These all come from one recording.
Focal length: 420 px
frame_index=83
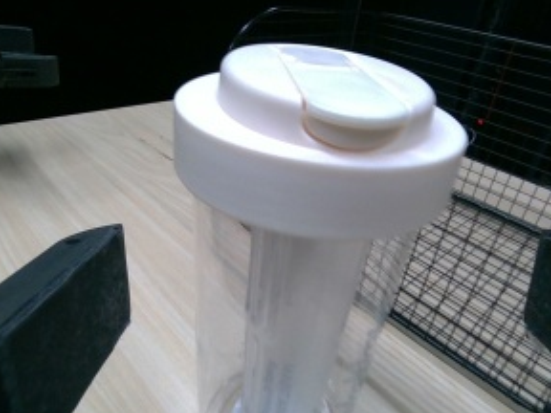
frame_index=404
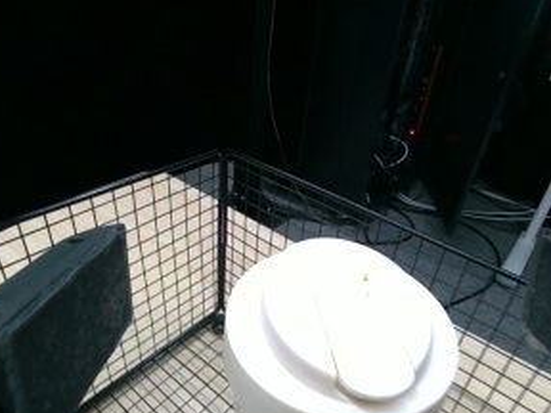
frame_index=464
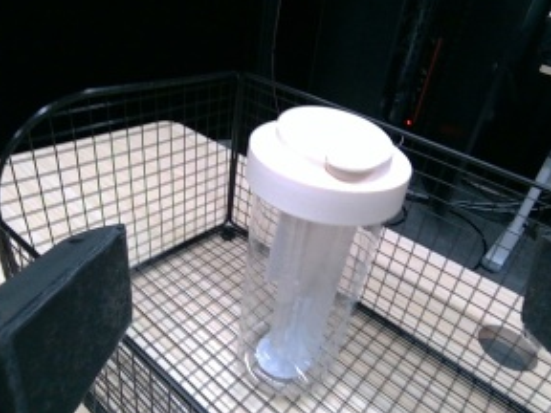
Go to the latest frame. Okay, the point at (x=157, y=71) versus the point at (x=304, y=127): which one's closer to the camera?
The point at (x=304, y=127).
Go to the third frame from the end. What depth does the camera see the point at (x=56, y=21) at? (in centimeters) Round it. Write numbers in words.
Ninety-six centimetres.
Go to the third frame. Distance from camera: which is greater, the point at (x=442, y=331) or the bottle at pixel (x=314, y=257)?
The point at (x=442, y=331).
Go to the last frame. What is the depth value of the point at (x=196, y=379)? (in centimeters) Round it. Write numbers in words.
Twenty-eight centimetres.
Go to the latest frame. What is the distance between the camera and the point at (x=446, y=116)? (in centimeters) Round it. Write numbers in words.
One hundred fifty-seven centimetres.
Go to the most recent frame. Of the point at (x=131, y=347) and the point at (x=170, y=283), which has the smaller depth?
The point at (x=131, y=347).
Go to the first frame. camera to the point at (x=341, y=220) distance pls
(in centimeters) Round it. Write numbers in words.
Ten centimetres.
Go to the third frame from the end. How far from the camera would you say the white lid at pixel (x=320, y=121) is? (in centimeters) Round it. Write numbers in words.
Nine centimetres.
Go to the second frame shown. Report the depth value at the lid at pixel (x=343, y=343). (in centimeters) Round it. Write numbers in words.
Thirteen centimetres.
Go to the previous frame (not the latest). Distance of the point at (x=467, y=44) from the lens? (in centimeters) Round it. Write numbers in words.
One hundred thirty-six centimetres.
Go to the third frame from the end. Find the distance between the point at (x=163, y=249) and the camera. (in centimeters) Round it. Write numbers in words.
Thirty-two centimetres.
